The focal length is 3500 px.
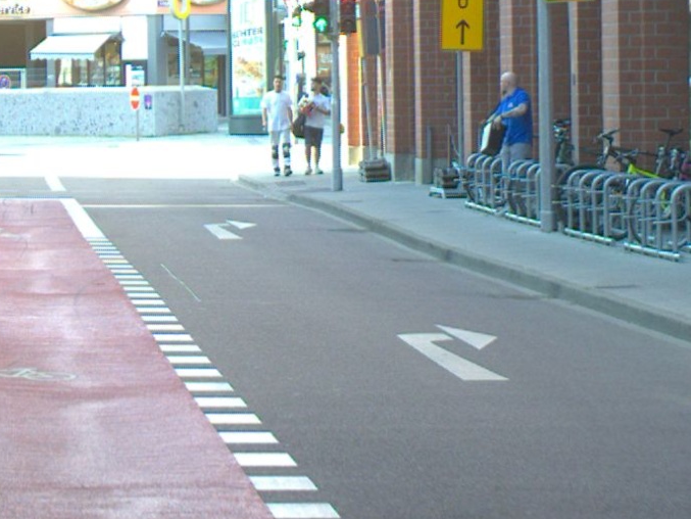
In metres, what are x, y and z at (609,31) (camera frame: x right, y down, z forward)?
(3.10, -2.66, 41.17)

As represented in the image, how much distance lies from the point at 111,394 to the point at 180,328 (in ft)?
17.0

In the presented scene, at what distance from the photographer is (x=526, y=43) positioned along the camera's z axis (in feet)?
159

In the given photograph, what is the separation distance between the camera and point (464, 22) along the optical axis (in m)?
54.1

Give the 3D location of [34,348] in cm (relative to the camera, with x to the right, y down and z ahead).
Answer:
(-193, 55, 2167)

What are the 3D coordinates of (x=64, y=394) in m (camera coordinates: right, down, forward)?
(-1.49, 0.71, 18.53)

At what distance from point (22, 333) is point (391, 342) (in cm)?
246

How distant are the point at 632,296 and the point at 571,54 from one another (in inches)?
704

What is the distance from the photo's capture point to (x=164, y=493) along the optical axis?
14.0 m

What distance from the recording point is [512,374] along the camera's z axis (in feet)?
65.4

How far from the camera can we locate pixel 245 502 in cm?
1372

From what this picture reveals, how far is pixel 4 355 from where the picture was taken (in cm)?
2105

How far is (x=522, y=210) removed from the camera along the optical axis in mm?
40037

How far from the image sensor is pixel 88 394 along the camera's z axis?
18515 millimetres

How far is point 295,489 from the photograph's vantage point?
14238 millimetres

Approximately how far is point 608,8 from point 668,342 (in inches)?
755
